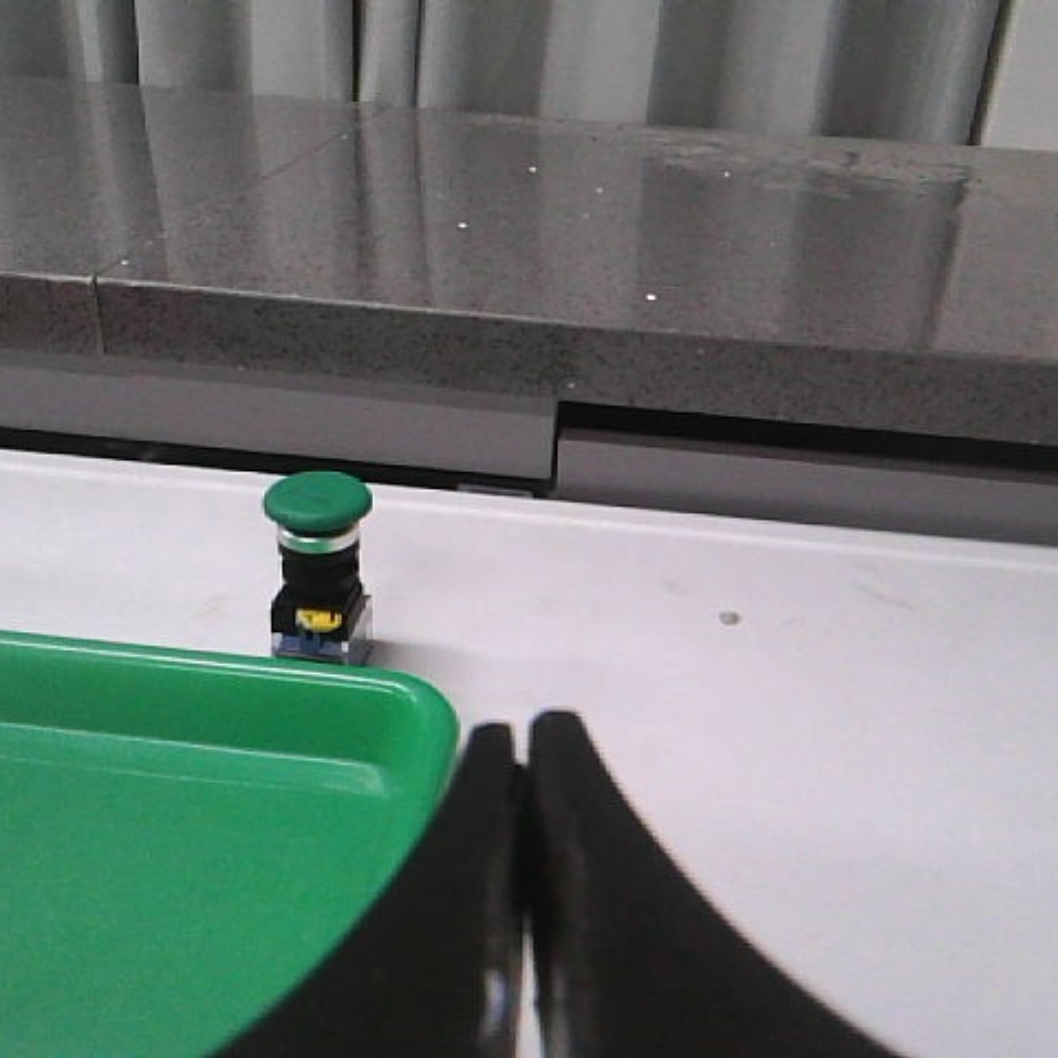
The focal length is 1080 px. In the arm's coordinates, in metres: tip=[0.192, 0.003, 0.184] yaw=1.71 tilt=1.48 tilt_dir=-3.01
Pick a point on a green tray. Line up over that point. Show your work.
Green tray: at (93, 847)
Going straight down, the gripper lands: below the image
Error right in the image: about -0.123 m
Error up in the image: about 0.164 m
Image right, in the arm's axes = (cos(yaw), sin(yaw)) = (cos(1.71), sin(1.71)) = (-0.139, 0.990)
Image up, in the arm's axes = (-sin(yaw), cos(yaw)) = (-0.990, -0.139)
Move = error right * image right + error up * image up = -0.123 * (-0.139, 0.990) + 0.164 * (-0.990, -0.139) = (-0.145, -0.145) m
Goal = tip + move = (0.192, 0.003) + (-0.145, -0.145) = (0.047, -0.142) m
Length of the move = sqrt((-0.145)^2 + (-0.145)^2) = 0.205 m
Already lined up (within 0.02 m)? 0.205 >= 0.02, so no
